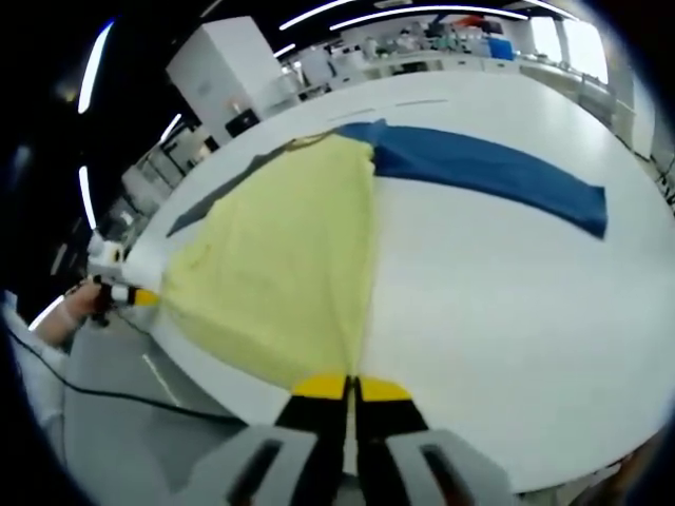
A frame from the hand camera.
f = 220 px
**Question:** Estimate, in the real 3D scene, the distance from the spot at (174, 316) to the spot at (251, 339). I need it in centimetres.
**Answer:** Somewhere around 17.7 centimetres.

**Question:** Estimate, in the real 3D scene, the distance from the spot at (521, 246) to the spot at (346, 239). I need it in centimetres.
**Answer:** Somewhere around 14.3 centimetres.

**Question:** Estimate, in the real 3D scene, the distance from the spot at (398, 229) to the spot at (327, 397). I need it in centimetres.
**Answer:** Somewhere around 13.8 centimetres.

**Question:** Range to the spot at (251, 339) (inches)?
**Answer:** Around 6.4 inches.

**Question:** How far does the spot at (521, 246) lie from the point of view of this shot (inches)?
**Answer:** I'd say 4.9 inches.

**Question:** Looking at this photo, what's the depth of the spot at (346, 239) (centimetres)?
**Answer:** That's 18.8 centimetres.

